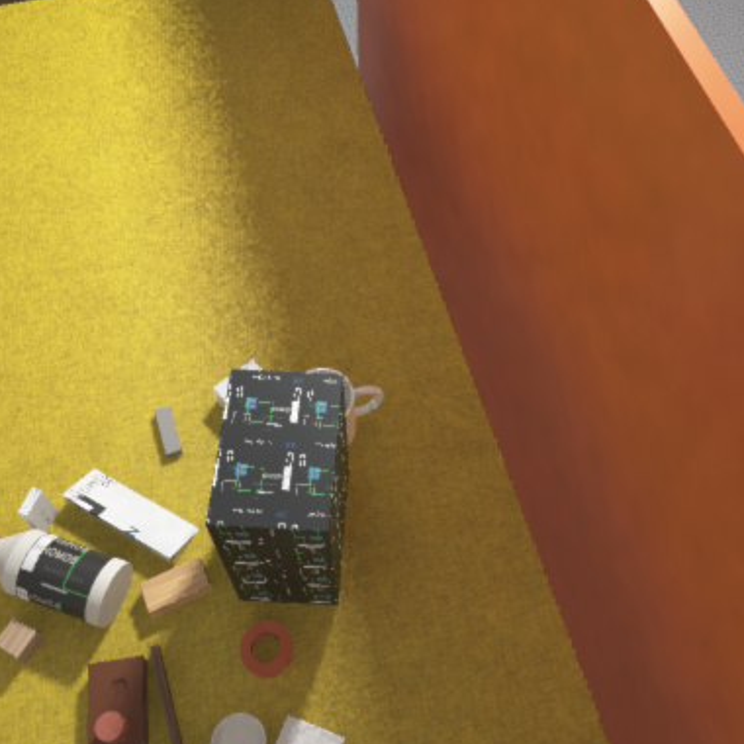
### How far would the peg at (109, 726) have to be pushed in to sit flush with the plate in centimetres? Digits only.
2.0

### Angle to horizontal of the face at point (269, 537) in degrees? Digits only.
89

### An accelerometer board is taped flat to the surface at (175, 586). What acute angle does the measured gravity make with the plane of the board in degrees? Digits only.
89

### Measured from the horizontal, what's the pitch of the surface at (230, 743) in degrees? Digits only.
2

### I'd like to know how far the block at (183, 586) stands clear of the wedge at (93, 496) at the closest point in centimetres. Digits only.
1.1

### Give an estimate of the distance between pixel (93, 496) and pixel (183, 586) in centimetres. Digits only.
15.5

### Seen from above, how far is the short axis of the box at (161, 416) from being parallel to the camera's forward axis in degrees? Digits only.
70

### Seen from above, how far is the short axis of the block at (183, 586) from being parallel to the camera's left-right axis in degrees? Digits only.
65

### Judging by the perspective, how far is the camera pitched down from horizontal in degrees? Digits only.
62

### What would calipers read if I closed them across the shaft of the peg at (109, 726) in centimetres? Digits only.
2.7

